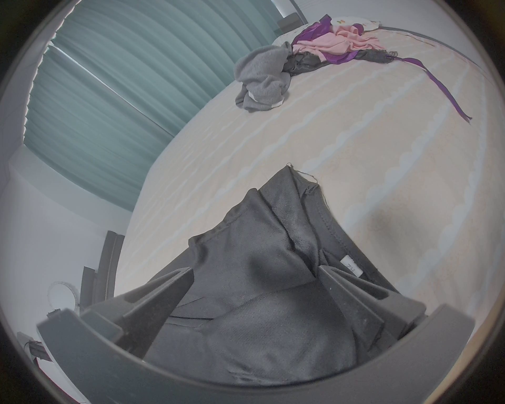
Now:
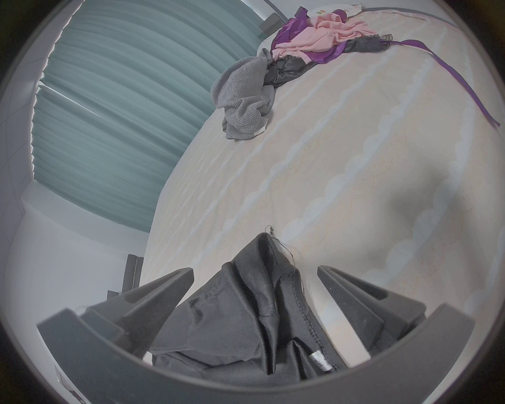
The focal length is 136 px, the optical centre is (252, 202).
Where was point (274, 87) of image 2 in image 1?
[291, 75]
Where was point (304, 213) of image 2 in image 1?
[320, 153]
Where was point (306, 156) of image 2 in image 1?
[320, 120]
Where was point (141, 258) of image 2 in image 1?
[122, 235]
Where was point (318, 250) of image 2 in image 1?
[334, 174]
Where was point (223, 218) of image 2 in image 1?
[238, 167]
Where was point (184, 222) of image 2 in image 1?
[187, 182]
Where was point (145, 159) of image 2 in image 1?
[140, 133]
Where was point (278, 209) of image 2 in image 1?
[297, 152]
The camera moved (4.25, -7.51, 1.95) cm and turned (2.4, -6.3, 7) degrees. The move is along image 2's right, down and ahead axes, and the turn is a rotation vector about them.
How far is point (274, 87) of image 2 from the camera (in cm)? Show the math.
In image 1: (291, 75)
Lens distortion: too large to triangulate
Estimated depth ~ 28.8 cm
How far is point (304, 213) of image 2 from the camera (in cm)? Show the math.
In image 1: (320, 153)
Lens distortion: too large to triangulate
Estimated depth ~ 12.4 cm
